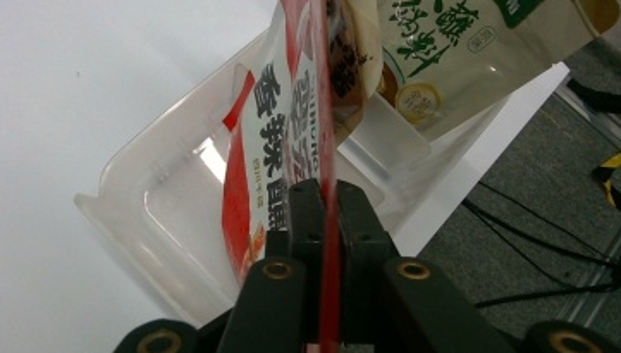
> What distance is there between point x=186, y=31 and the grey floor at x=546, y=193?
approx. 109.8cm
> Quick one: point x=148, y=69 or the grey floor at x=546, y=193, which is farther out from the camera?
the grey floor at x=546, y=193
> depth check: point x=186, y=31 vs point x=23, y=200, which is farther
point x=186, y=31
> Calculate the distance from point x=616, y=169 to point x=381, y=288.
approx. 136.6cm
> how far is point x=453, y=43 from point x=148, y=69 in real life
approx. 21.8cm
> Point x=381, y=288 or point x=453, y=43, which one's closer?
point x=381, y=288
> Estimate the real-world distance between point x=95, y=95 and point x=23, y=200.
approx. 9.0cm
